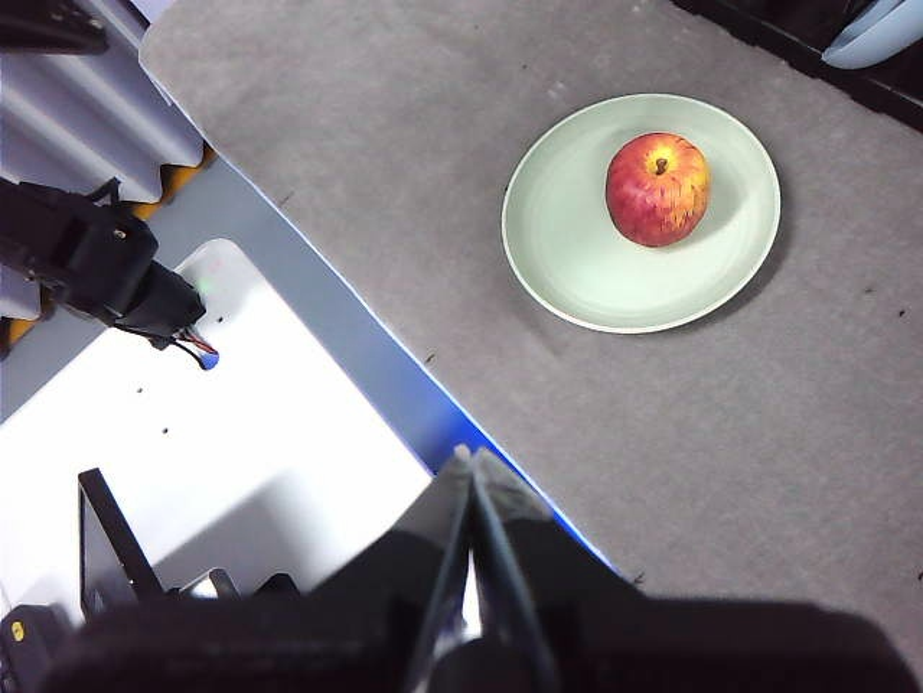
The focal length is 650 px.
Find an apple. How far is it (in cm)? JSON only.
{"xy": [659, 189], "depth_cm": 43.3}
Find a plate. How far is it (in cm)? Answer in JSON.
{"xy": [577, 260], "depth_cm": 50.5}
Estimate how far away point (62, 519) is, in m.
0.543
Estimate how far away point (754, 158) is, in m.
0.476
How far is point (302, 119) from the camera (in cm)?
63.1
